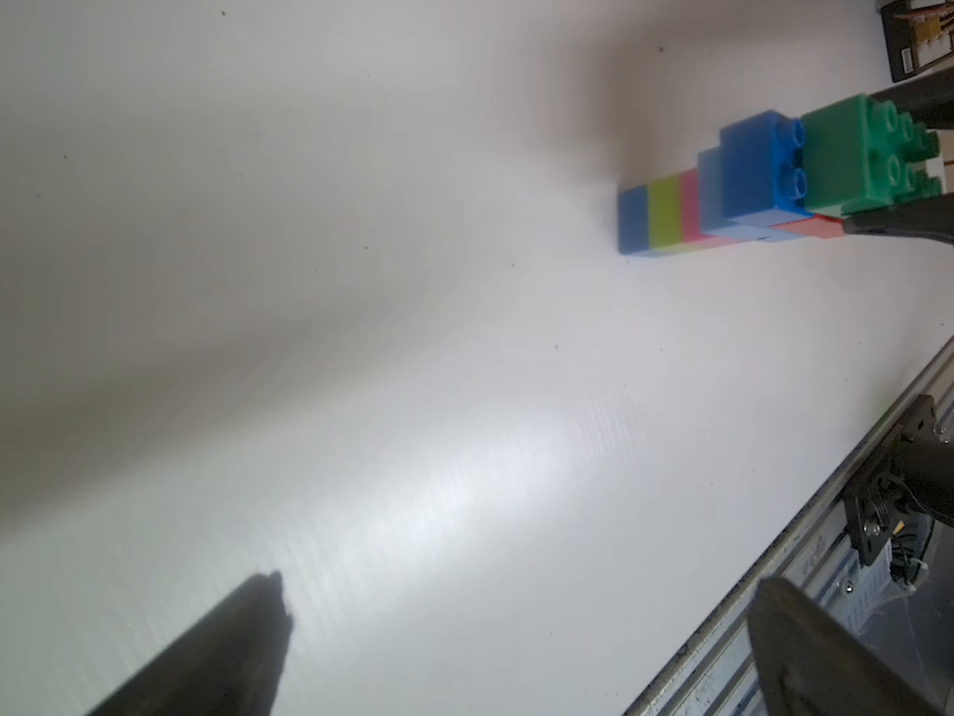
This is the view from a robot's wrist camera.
I'd like the distance from the camera to the green brick at <866, 151>.
Looking through the camera, the green brick at <866, 151> is about 0.156 metres away.
the depth at the blue brick at <761, 142>?
The estimated depth of the blue brick at <761, 142> from the camera is 0.174 metres.
I'd like the real length of the green brick at <866, 151>, please.
The true length of the green brick at <866, 151>, not its pixel size, is 0.052 metres.
